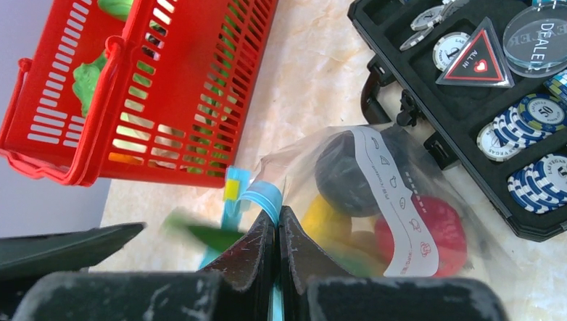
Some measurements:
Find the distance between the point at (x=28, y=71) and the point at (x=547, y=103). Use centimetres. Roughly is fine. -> roughly 69 cm
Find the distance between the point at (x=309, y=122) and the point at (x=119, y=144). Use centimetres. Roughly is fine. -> roughly 25 cm
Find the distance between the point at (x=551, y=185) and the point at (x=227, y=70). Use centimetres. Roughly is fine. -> roughly 40 cm
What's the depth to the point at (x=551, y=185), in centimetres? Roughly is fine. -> Looks like 24 cm.
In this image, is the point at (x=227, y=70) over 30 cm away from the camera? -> yes
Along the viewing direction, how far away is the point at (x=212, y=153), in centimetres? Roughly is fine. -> It's 49 cm away.
